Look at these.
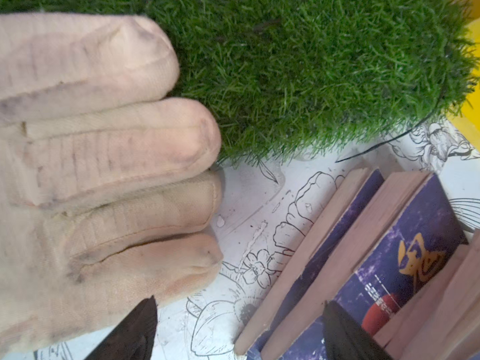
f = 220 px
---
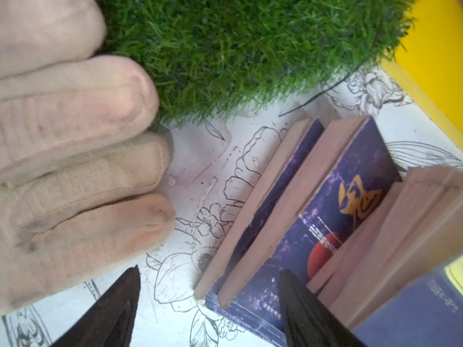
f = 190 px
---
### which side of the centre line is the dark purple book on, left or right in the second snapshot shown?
right

